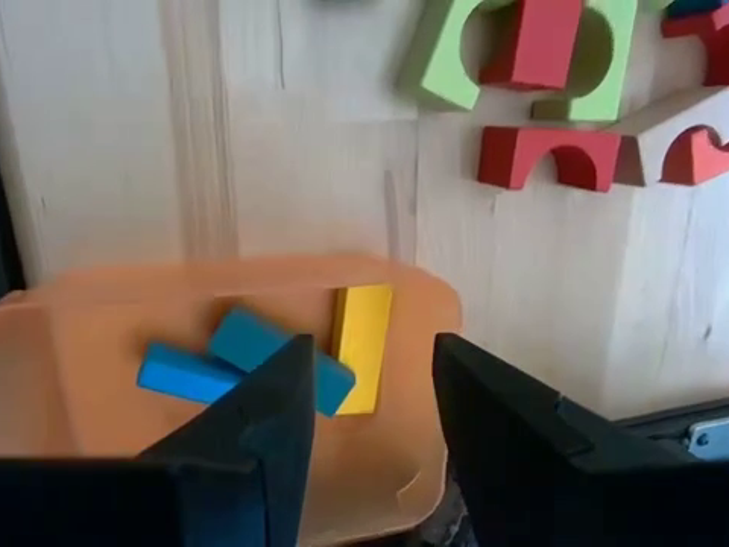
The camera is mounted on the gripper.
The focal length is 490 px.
**What distance separates the point at (529, 40) from the camera?
A. 0.450 metres
B. 0.113 metres
C. 0.225 metres**
C

**Compute the depth of the orange tray @ (78, 350) in camera coordinates.
A. 0.939 metres
B. 0.588 metres
C. 0.230 metres
D. 0.368 metres**
C

**What is the distance between the camera and the point at (700, 231)?
A. 0.613 metres
B. 1.142 metres
C. 0.329 metres**
C

**The point at (298, 181) from the orange tray @ (78, 350), distance?
A. 0.135 metres
B. 0.092 metres**
A

**From the camera's point of view, which is nearer: the point at (128, 90) or the point at (359, 439)?
A. the point at (128, 90)
B. the point at (359, 439)**
A

**Compare the depth of the point at (237, 335) and the point at (368, 459). Which is farther?
A. the point at (368, 459)
B. the point at (237, 335)**
A

**The point at (298, 181): less than 0.41 metres from camera?
A. No
B. Yes**
B

